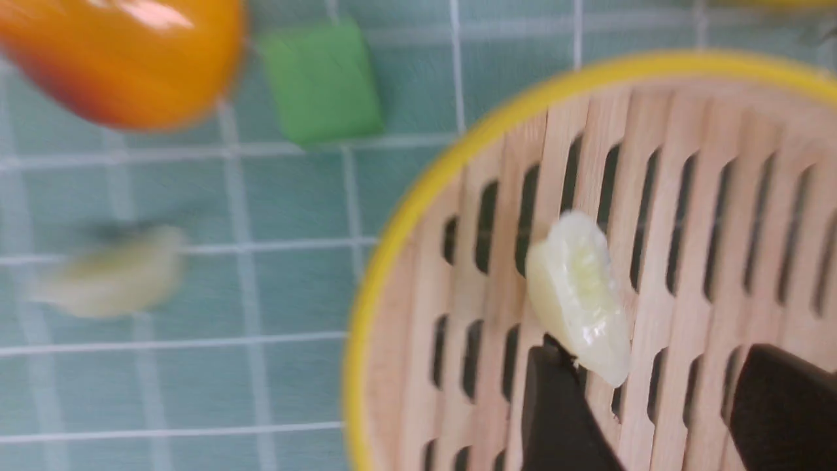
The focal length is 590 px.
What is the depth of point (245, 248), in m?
0.277
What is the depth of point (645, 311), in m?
0.244
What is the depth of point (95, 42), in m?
0.186
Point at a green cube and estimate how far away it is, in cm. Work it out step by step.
Position in the image: (315, 56)
Endpoints: (273, 94), (372, 72)
Apparent size = sqrt((372 - 273)**2 + (94 - 72)**2) = 101 px
Physical size ~ 4.0 cm
Depth = focal length * physical size / apparent size = 590 * 4.0 / 101 = 23.4 cm
